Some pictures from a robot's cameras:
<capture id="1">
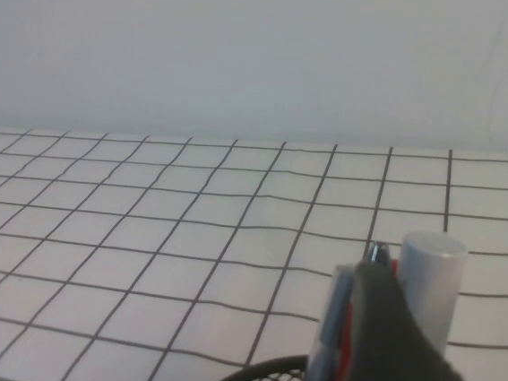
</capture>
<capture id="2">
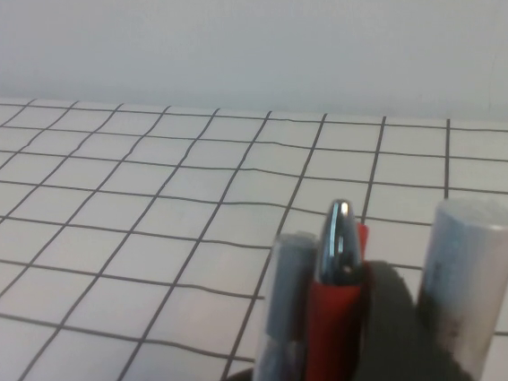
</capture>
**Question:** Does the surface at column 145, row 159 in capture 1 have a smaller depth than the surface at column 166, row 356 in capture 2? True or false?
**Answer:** false

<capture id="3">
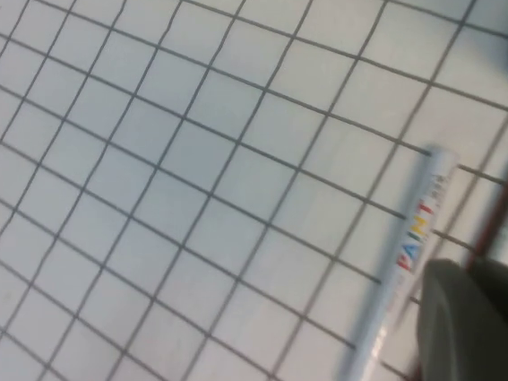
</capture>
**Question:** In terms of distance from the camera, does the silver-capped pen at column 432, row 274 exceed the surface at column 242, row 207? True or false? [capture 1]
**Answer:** false

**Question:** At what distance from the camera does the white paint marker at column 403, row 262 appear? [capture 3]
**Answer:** 304 millimetres

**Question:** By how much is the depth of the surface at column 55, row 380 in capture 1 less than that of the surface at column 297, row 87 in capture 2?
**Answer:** 172 millimetres

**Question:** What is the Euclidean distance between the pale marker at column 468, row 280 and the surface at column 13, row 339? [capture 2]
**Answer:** 271 millimetres

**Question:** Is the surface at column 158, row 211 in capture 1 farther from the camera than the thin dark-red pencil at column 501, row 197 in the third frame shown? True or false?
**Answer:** true

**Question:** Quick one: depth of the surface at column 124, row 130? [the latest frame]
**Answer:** 397 millimetres

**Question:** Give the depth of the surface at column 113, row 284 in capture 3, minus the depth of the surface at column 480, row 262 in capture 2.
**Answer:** 273 millimetres

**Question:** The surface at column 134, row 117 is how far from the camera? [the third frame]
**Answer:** 396 millimetres

